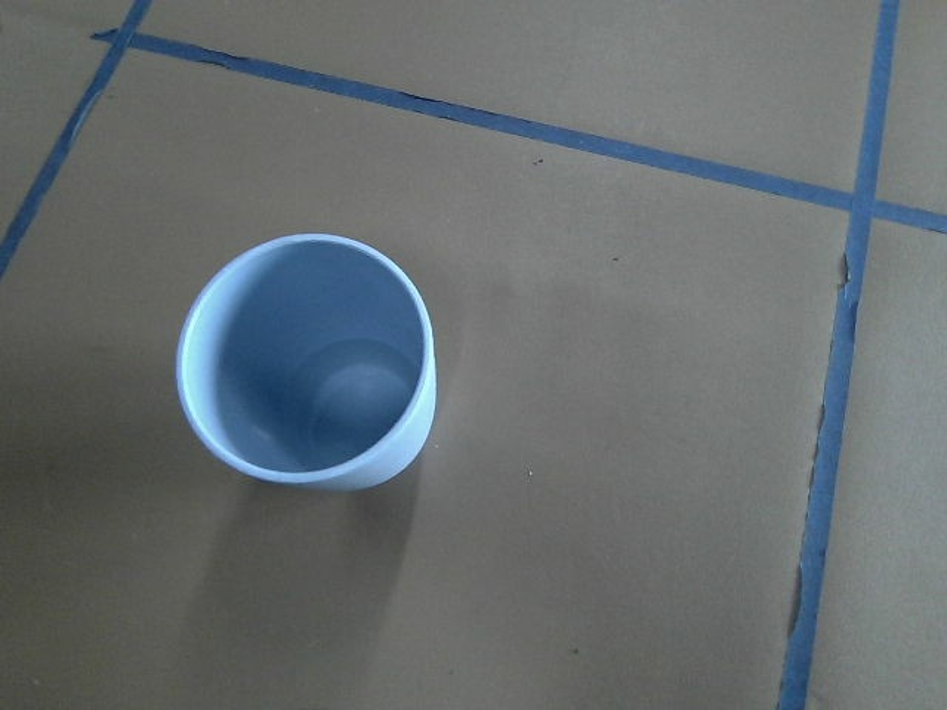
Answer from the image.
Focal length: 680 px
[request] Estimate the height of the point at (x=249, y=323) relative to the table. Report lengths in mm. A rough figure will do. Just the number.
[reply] 72
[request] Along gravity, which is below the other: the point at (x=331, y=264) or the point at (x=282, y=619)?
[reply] point at (x=282, y=619)
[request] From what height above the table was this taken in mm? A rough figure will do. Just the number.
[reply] 303
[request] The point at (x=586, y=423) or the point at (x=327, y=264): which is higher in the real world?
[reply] point at (x=327, y=264)
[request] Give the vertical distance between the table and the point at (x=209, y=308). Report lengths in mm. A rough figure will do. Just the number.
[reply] 98
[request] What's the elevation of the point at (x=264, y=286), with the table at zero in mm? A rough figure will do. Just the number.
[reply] 83
